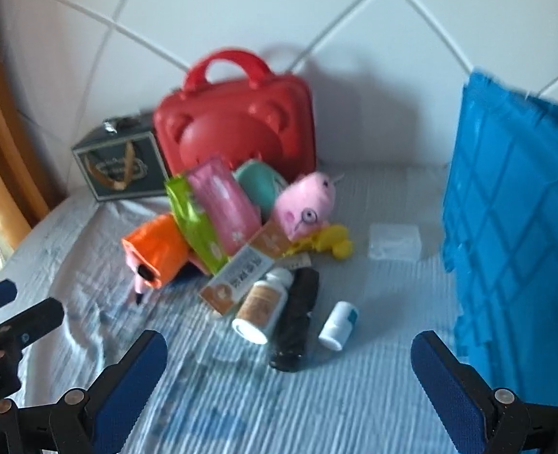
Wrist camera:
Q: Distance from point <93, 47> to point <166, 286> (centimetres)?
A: 60.2 centimeters.
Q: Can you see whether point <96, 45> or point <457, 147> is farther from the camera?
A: Point <96, 45>.
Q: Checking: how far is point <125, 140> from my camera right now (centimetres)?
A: 56.3 centimeters.
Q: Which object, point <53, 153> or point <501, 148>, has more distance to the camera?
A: Point <53, 153>.
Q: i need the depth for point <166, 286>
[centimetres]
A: 46.3 centimeters.
